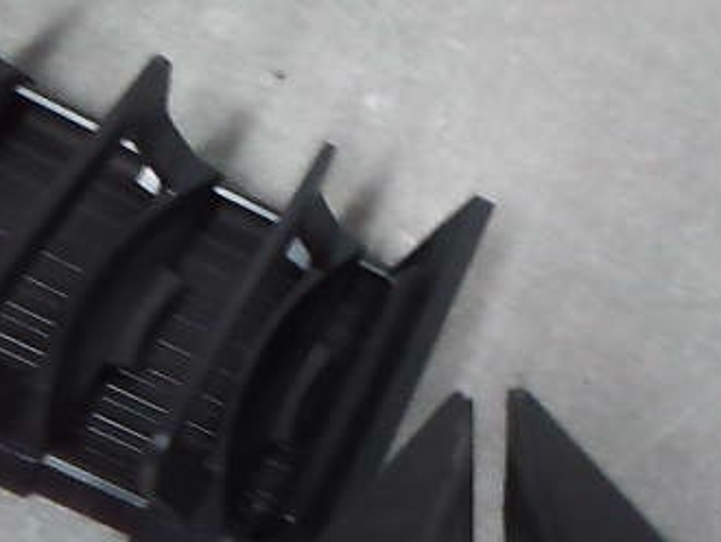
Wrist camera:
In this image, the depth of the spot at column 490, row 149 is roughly forty-one centimetres.
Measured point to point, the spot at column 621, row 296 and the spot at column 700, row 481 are eight centimetres apart.
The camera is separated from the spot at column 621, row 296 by thirty-nine centimetres.
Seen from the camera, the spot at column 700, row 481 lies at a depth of thirty-seven centimetres.
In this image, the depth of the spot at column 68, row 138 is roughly thirty-five centimetres.
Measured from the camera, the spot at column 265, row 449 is thirty-two centimetres away.
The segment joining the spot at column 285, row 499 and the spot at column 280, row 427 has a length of two centimetres.
